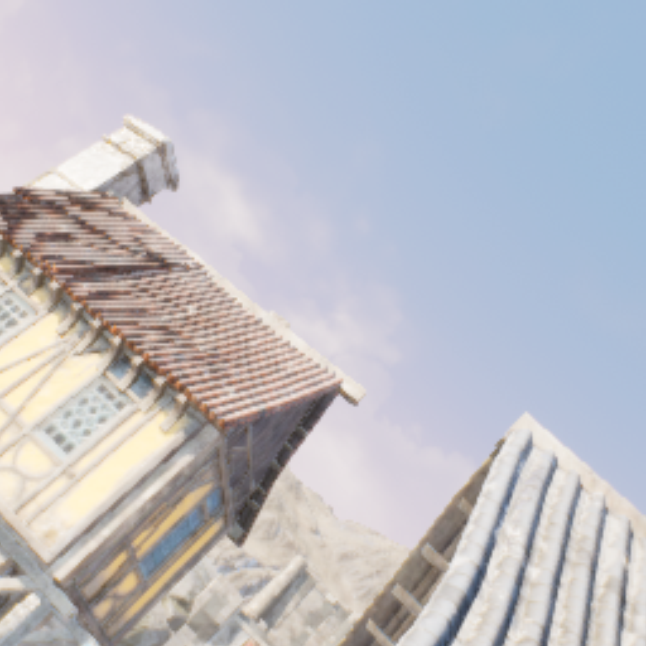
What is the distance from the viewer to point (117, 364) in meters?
13.1

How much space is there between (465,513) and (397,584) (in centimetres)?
84

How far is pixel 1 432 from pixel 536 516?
923cm

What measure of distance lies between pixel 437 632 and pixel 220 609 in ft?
143

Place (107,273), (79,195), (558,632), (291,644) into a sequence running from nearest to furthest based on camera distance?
(558,632)
(107,273)
(79,195)
(291,644)

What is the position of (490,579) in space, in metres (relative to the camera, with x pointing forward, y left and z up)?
(4.70, -0.96, -1.44)

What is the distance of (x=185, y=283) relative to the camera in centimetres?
1593

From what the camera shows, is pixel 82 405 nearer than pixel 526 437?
No

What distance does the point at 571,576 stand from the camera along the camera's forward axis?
5270 mm

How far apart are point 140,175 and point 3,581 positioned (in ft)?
32.0

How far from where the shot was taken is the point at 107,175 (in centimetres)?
1783

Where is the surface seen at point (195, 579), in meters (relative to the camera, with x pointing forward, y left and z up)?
(49.87, 7.61, -15.25)

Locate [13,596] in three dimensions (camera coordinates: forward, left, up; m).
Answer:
(14.12, 5.22, -4.60)

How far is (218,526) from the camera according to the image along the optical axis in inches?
599

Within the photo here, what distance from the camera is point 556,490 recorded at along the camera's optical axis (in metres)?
6.17

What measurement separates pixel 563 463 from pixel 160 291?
1012 centimetres

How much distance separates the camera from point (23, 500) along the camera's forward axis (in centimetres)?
1176

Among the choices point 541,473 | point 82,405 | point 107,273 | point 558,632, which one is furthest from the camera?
point 107,273

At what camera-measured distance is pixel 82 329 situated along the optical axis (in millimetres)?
13469

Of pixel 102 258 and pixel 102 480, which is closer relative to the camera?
pixel 102 480

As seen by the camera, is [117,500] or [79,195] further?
[79,195]

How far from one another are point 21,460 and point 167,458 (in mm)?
2128

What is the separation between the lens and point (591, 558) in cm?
553
